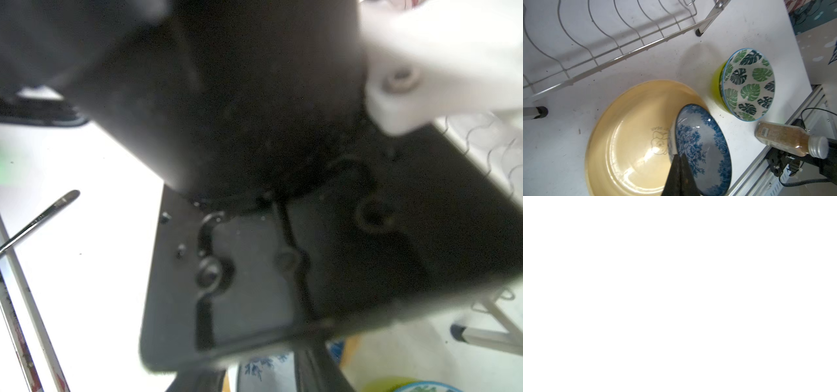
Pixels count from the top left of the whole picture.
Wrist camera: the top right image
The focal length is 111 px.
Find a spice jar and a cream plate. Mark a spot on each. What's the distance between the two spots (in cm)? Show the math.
Spice jar: at (783, 137), depth ≈ 25.2 cm
Cream plate: at (624, 141), depth ≈ 16.6 cm
Difference in the image plane ≈ 32.0 cm
Depth difference = 25.2 − 16.6 = 8.6 cm
Total distance = √(difference in the image plane² + depth difference²) = √(32.0² + 8.6²) = 33.1 cm
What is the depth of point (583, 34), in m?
0.178
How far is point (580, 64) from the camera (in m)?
0.176
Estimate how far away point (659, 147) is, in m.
0.193
